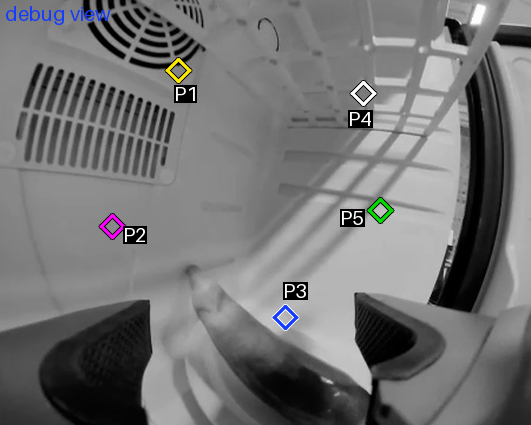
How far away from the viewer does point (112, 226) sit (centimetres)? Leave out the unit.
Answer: 8.2
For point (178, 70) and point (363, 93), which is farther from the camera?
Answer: point (363, 93)
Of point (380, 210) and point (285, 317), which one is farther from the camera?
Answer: point (285, 317)
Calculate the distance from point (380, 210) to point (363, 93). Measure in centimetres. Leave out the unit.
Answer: 12.6
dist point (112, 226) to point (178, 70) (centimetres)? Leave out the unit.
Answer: 10.4
